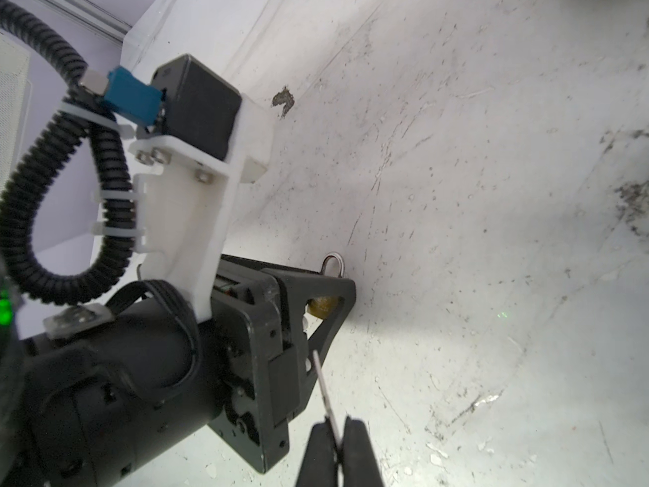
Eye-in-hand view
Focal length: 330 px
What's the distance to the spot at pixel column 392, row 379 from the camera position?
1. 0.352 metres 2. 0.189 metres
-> 2
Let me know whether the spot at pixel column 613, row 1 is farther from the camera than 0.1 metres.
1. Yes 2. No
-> 1
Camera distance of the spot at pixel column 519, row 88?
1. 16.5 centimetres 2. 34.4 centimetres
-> 1
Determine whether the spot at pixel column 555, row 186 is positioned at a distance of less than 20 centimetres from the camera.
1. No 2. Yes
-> 2
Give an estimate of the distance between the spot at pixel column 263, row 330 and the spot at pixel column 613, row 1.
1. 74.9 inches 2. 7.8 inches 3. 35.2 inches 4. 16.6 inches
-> 2
